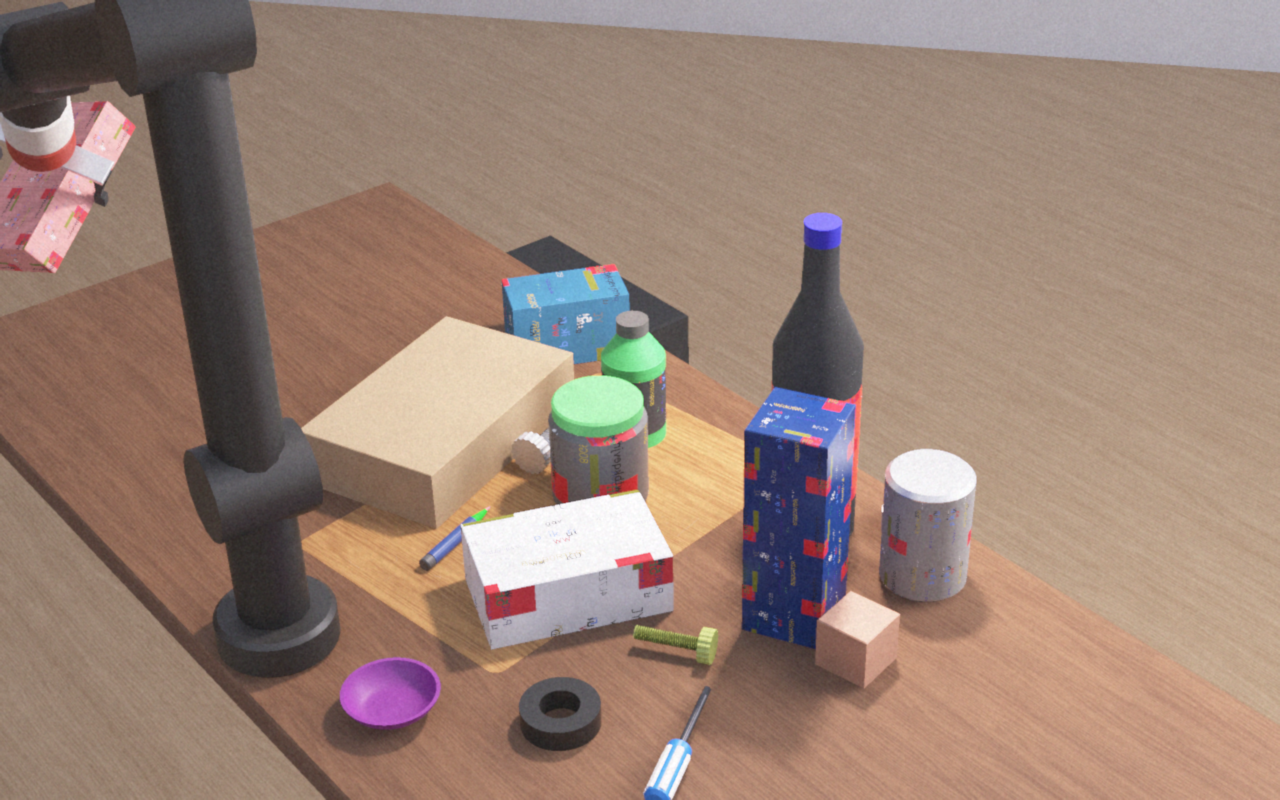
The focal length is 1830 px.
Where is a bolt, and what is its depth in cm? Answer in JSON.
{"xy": [680, 640], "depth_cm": 147.6}
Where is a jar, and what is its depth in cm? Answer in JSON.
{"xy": [598, 440], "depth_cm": 159.1}
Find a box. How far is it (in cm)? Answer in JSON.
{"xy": [796, 513], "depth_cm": 142.5}
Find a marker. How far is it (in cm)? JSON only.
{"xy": [448, 543], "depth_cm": 160.0}
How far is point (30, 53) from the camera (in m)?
1.404
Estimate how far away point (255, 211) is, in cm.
424.3
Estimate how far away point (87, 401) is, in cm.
182.7
